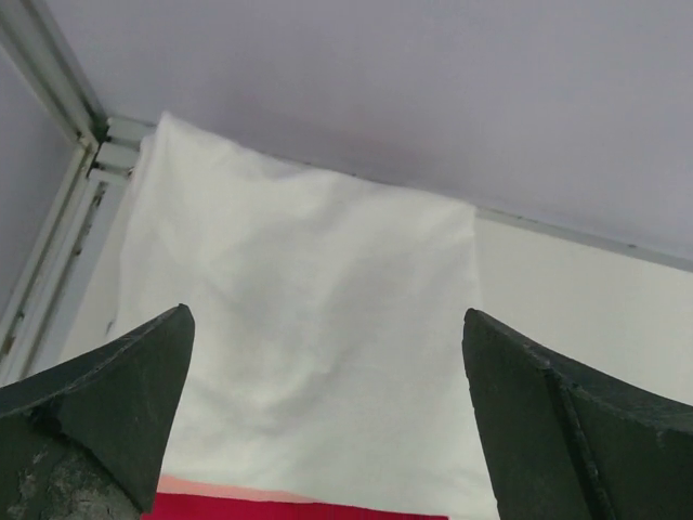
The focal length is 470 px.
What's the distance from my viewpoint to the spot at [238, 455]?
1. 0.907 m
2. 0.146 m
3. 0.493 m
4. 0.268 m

4

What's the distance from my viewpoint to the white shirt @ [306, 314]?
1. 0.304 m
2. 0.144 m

1

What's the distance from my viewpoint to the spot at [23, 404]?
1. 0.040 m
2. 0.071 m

2

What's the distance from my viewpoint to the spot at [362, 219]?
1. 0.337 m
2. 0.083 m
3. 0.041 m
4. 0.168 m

1

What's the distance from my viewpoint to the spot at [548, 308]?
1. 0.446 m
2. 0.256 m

1

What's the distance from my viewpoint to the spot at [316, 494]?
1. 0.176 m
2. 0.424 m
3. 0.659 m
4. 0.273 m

4

